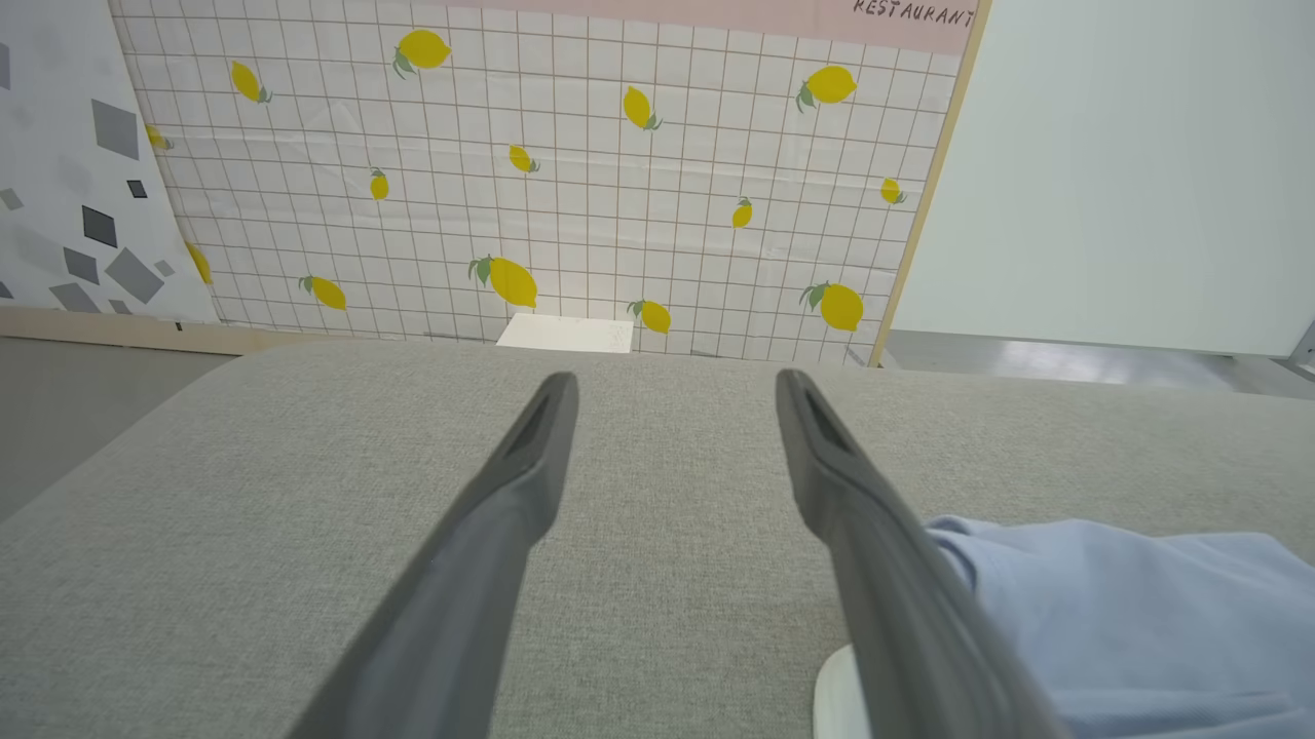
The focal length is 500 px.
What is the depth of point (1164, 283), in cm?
104.7
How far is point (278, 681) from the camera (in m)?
0.174
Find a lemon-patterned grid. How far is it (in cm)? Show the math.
Location: (723, 208)
Opposite edges: (157, 153), (916, 207)
Size in the image = sqrt((916 - 157)^2 + (207 - 153)^2) = 761 px
Physical size: about 123.5 cm
Distance from the camera = focal length * physical size / size in the image = 500 * 123.5 / 761 = 81.1 cm
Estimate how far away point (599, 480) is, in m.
0.268
